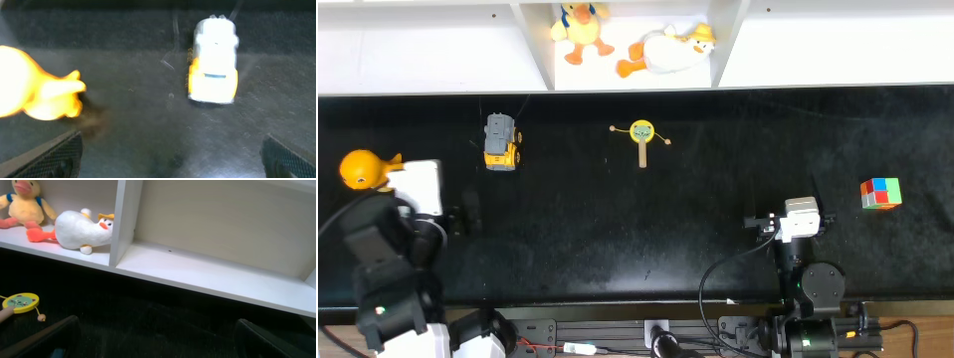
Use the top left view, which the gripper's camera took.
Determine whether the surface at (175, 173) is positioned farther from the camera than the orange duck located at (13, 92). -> Yes.
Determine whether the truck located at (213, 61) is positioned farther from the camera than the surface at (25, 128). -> No.
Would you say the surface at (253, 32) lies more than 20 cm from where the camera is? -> Yes.
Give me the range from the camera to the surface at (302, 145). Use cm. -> 24.3 cm.
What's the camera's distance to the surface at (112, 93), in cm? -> 29.8 cm.
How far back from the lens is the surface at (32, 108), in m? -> 0.207 m.
